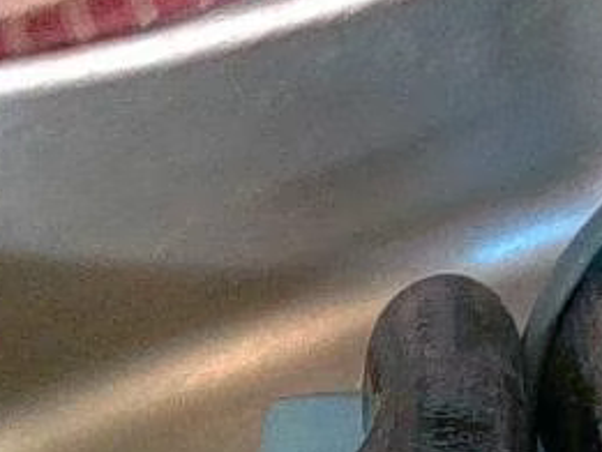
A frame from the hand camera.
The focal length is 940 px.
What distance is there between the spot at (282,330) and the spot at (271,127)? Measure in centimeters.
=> Straight line: 9.2 cm.
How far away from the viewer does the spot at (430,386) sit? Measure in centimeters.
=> Maybe 6.7 cm.
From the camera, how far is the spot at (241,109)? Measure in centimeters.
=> 31.2 cm, roughly.
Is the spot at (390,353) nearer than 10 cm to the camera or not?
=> Yes
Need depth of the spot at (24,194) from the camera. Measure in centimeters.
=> Estimated at 32.0 cm.
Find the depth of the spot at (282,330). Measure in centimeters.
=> Close to 37.3 cm.
